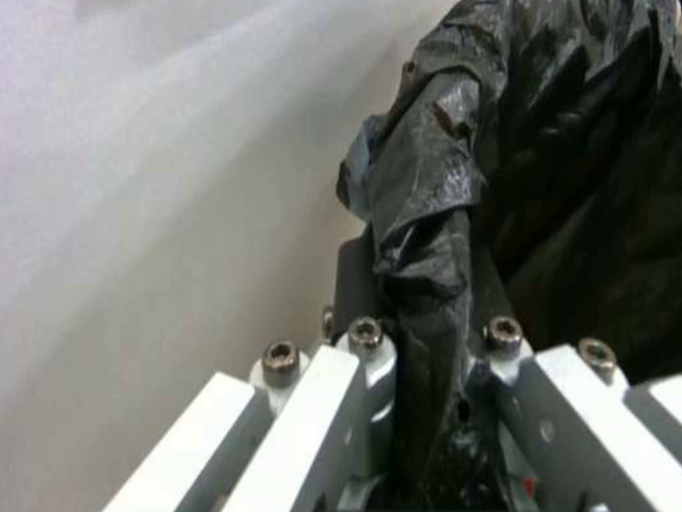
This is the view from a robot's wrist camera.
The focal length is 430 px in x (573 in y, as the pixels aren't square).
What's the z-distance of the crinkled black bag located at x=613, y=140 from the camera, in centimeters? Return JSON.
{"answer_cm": 16.4}
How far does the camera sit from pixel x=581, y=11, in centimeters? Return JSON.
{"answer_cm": 13.7}
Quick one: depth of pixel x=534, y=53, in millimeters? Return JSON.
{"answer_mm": 134}
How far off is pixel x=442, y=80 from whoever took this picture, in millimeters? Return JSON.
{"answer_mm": 117}
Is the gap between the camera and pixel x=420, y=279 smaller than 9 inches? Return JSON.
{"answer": true}
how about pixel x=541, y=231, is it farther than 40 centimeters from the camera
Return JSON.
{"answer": false}
